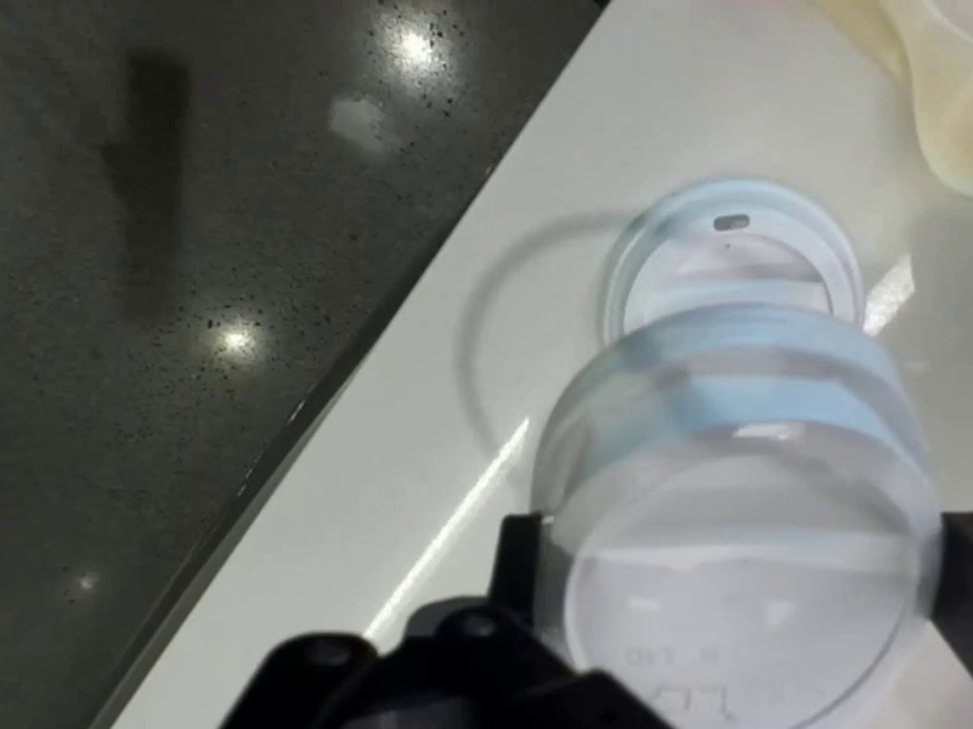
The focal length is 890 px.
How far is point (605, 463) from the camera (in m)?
0.144
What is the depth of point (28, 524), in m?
1.339
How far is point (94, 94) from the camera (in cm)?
112.9
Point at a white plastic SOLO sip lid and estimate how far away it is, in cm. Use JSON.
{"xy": [737, 241], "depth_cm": 27.9}
